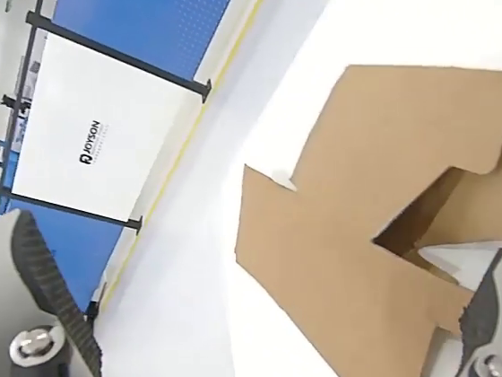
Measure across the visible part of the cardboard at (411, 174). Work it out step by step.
True size ≈ 16.0 cm
Endpoints: (314, 346), (471, 70)
Size in the image = √((471 - 314)² + (346 - 70)²) = 318 px
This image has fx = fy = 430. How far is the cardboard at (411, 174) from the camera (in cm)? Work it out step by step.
Depth = focal length · true size / size in the image = 430 · 16.0 / 318 = 21.6 cm
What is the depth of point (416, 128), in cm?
20.6
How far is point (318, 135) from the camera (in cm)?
28.0
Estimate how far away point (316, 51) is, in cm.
32.2
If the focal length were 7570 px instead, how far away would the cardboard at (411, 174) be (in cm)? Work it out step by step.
Depth = focal length · true size / size in the image = 7570 · 16.0 / 318 = 380.9 cm
